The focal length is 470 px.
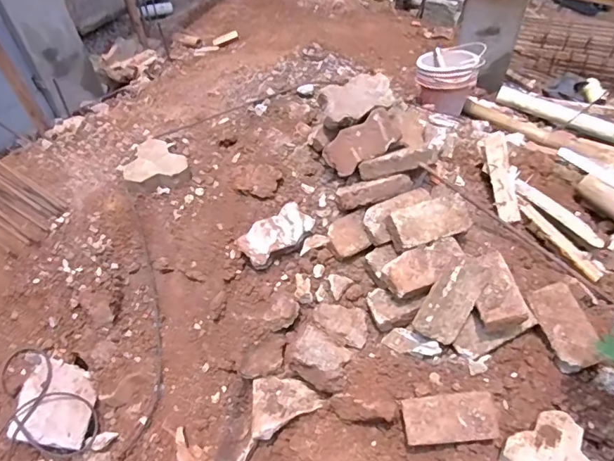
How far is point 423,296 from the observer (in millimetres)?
1200

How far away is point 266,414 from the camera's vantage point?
4.086 ft

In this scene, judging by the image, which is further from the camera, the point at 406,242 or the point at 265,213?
the point at 265,213

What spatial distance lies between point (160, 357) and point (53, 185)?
68.1 centimetres

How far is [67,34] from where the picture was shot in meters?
2.484

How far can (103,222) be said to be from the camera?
4.624 feet

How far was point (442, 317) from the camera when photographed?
113.9cm

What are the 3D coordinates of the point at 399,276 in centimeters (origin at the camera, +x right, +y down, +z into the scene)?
(22.8, 11.8, 117.7)

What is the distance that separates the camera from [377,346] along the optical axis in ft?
4.012

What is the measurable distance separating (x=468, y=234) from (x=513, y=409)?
1.534ft

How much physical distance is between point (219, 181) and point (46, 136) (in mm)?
1039

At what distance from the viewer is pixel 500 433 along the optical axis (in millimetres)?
1137

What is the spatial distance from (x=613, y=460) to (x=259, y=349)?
903 millimetres

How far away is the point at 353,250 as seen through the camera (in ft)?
4.224

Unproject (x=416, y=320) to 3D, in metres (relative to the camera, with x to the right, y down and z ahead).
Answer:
(0.268, 0.225, 1.153)

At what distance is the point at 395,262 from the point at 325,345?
282mm

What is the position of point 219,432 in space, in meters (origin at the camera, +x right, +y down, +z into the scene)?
(-0.249, 0.574, 1.277)

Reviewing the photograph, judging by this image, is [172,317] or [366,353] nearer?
[366,353]

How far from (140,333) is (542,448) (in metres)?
1.103

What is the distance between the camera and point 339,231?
4.337 ft
